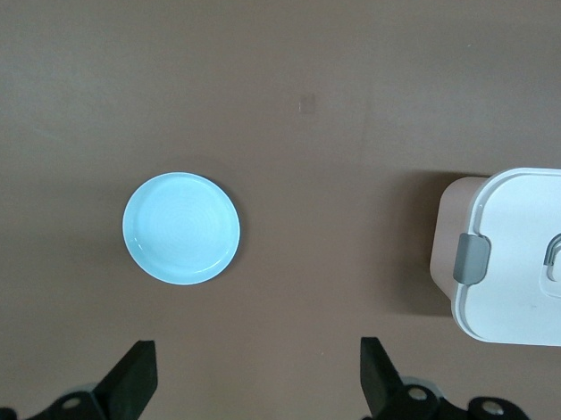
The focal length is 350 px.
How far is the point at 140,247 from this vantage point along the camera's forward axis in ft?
1.87

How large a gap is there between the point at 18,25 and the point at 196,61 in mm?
261

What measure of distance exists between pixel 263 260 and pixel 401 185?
0.855ft

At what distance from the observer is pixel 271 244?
1.900 ft

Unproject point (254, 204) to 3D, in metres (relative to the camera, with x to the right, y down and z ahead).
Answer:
(-0.043, -0.008, 0.566)

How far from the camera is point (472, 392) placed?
0.64 metres

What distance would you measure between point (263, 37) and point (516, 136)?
1.420ft

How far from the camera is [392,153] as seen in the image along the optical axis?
55.7 centimetres

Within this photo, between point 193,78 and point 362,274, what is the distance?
0.42m

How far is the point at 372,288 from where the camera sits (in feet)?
1.96

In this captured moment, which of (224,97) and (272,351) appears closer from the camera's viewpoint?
(224,97)

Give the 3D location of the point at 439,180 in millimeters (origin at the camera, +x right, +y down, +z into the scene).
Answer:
(262, -48, 567)

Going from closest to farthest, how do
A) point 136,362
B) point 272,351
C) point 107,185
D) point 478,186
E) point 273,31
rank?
point 136,362
point 478,186
point 273,31
point 107,185
point 272,351

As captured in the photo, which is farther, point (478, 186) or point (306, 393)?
point (306, 393)

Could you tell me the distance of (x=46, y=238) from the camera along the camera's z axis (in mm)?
567

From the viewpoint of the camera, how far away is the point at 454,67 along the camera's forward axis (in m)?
0.54

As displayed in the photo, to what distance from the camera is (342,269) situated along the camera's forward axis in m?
0.59
